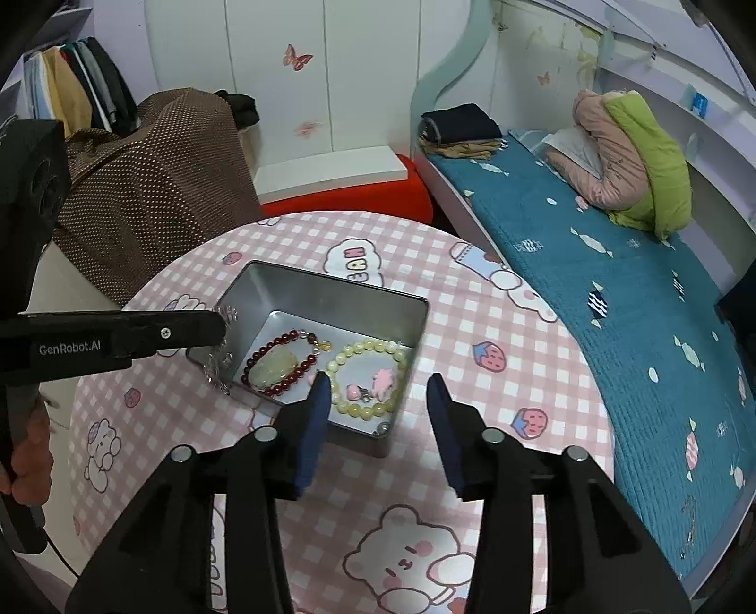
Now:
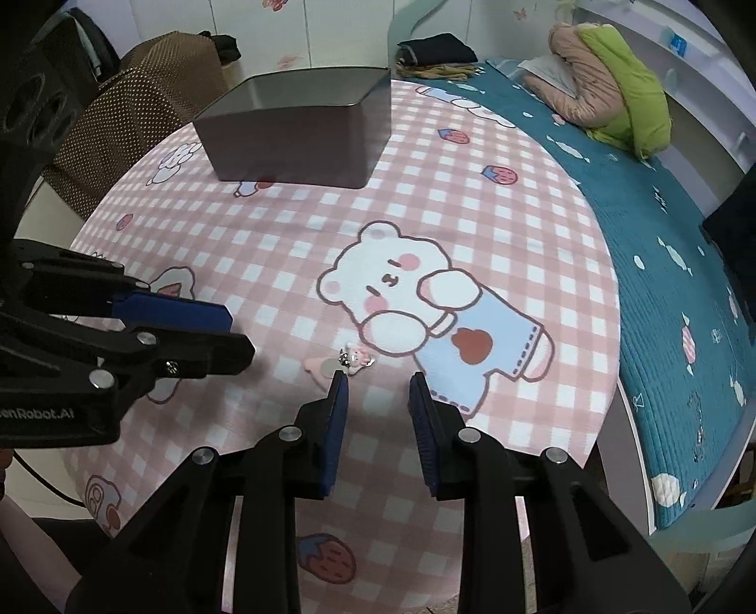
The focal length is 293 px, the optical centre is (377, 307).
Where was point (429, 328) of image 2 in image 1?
[431, 598]
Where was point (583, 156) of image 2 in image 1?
[606, 249]
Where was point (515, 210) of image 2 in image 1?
hidden
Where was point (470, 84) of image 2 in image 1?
[494, 164]
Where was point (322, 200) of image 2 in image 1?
[343, 468]
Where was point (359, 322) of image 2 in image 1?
[377, 593]
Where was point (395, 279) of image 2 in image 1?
[409, 562]
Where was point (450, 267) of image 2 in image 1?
[458, 550]
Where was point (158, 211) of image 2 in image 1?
[167, 408]
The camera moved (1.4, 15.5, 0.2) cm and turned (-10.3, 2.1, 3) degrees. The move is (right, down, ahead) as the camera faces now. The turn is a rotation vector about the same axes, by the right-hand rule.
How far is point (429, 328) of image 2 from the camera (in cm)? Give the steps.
Match in image 1: (431, 598)
Lens distortion: too large to triangulate
Depth by eye ≈ 14.8 cm
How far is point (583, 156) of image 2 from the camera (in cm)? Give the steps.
Match in image 1: (606, 249)
Lens distortion: too large to triangulate
Depth by eye ≈ 70.3 cm
